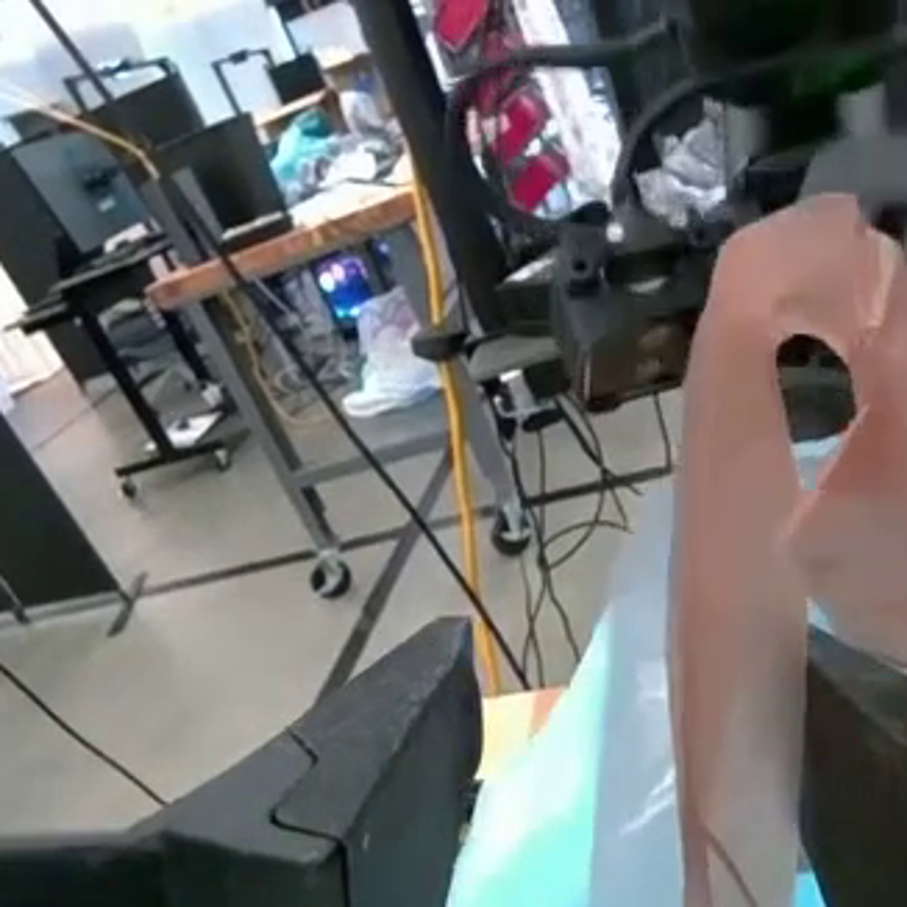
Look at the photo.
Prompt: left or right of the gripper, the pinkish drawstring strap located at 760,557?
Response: Right.

